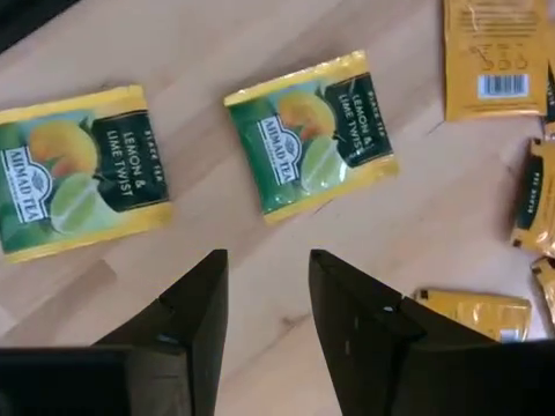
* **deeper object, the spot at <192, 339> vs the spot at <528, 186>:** the spot at <528, 186>
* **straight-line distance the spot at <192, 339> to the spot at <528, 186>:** 22.9 centimeters
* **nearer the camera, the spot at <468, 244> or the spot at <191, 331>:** the spot at <191, 331>
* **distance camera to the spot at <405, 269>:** 21.1 centimeters
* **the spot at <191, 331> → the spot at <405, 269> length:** 17.1 centimeters
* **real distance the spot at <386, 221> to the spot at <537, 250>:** 9.4 centimeters
